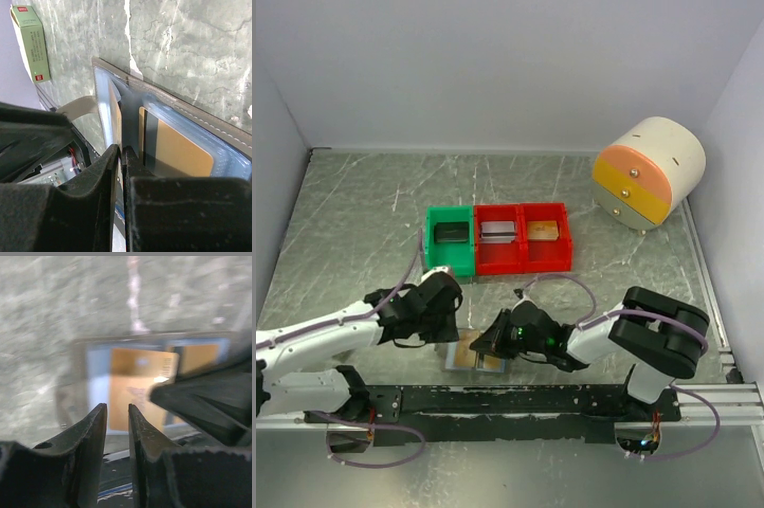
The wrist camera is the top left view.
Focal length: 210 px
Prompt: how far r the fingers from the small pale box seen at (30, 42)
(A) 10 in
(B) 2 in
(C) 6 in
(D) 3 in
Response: (A) 10 in

